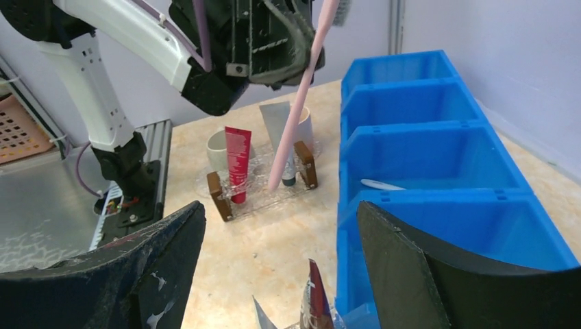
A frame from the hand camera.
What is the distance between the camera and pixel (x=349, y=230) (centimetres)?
42.3 cm

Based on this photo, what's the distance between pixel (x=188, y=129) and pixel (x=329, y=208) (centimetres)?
50.0 cm

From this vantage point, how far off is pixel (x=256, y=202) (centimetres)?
56.1 cm

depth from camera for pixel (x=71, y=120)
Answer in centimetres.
82.1 cm

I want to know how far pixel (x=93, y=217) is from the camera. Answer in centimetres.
61.3 cm

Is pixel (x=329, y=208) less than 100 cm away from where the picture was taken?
yes

